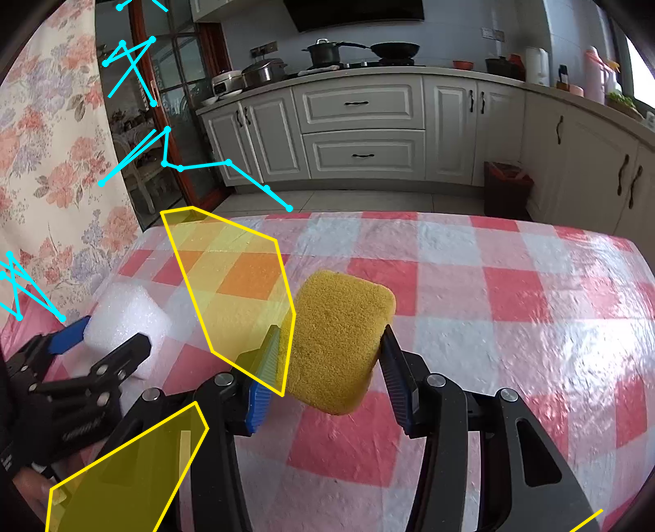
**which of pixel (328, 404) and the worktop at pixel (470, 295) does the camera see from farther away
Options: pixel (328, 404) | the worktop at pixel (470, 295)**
the worktop at pixel (470, 295)

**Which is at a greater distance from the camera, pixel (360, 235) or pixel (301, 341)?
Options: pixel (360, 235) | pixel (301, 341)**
pixel (360, 235)

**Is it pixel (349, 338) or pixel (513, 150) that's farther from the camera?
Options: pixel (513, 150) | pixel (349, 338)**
pixel (513, 150)

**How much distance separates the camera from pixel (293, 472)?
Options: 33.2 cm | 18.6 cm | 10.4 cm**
10.4 cm

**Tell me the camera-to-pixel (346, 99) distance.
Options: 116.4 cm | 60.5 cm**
116.4 cm

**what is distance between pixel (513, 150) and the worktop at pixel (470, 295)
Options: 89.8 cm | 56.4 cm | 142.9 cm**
142.9 cm

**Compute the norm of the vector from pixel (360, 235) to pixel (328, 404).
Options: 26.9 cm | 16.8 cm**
16.8 cm

